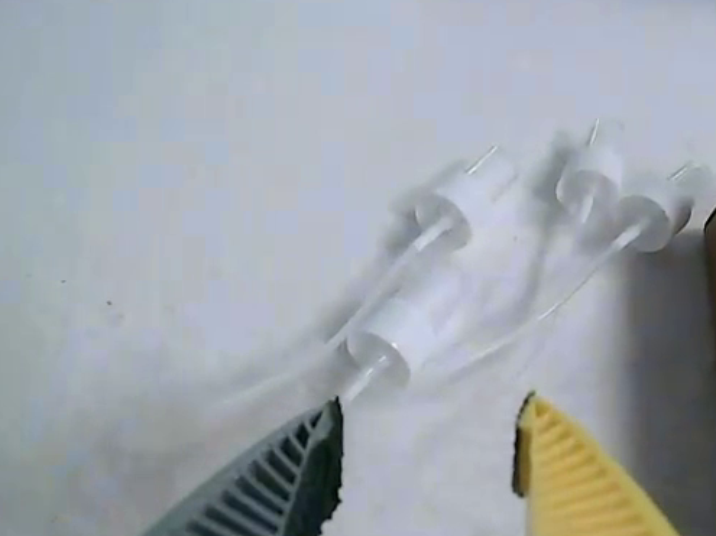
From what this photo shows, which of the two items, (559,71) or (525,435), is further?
(559,71)

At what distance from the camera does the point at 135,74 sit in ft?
0.922

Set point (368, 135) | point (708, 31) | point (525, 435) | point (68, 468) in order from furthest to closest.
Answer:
point (708, 31) > point (368, 135) > point (68, 468) > point (525, 435)

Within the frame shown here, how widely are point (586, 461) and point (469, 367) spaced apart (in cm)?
10.1

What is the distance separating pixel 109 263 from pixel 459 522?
14.0 cm

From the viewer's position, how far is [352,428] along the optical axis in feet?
0.639

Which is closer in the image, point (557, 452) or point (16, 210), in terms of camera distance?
point (557, 452)

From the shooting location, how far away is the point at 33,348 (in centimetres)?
20.4

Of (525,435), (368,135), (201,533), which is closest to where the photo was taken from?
(201,533)

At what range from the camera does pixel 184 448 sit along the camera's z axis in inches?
7.42

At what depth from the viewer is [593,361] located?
21.4cm

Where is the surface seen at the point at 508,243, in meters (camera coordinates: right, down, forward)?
(0.056, -0.009, 0.242)

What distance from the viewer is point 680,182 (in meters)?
0.260

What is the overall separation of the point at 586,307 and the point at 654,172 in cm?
8.5

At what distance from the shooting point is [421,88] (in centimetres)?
29.4

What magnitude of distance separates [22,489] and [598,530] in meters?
0.153

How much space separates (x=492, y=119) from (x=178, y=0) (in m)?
0.157

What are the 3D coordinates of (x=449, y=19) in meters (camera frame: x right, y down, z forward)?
(0.046, -0.125, 0.329)

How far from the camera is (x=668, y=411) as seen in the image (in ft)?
0.674

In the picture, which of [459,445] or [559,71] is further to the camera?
[559,71]

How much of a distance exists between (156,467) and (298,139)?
0.139 meters

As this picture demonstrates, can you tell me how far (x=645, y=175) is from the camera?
9.76 inches

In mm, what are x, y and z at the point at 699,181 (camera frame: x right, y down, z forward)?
(142, -36, 266)
